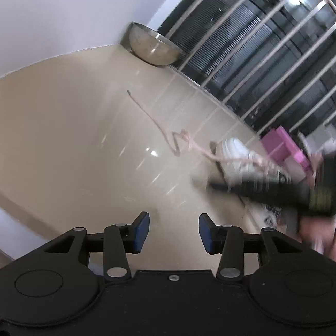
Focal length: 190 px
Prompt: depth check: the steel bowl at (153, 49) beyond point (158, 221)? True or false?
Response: true

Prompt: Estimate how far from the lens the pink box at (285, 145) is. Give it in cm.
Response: About 76 centimetres from the camera.

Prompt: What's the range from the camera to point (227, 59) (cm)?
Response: Approximately 72 centimetres.

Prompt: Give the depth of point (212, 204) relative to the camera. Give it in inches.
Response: Approximately 12 inches.

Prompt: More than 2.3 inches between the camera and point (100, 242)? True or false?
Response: true

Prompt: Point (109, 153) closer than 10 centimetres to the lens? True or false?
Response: false

